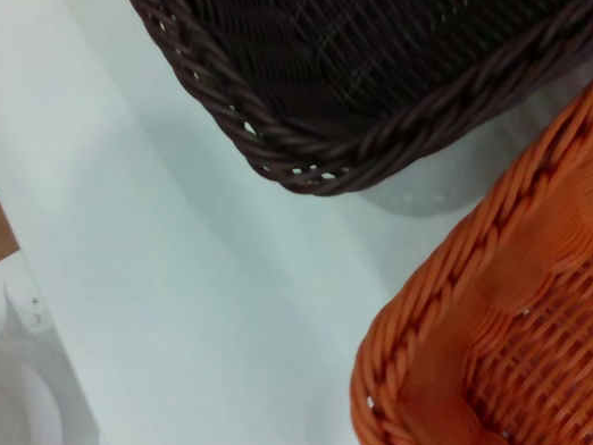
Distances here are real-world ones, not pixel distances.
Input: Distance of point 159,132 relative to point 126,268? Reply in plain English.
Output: It's about 6.5cm.
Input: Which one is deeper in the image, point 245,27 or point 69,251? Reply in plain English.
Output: Point 69,251 is the farther one.
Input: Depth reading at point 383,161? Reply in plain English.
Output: It's 20.2cm away.
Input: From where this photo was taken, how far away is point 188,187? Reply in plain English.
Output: Maybe 31.6cm.
